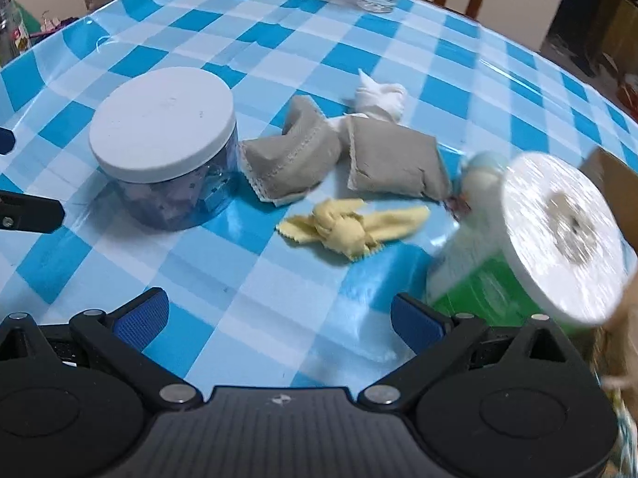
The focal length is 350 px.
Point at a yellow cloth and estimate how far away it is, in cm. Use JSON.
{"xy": [351, 232], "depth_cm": 20.7}
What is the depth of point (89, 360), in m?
0.080
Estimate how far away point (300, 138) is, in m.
0.231
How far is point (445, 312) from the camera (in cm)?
18.1
